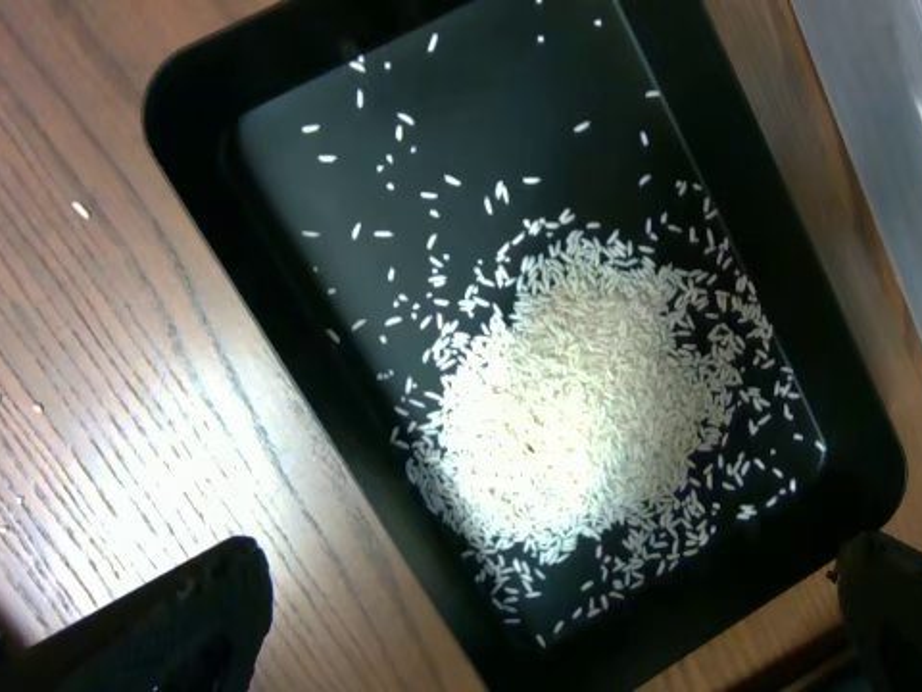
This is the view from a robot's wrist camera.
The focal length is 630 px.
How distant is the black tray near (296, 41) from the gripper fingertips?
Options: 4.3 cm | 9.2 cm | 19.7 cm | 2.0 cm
19.7 cm
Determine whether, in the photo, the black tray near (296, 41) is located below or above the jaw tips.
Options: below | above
above
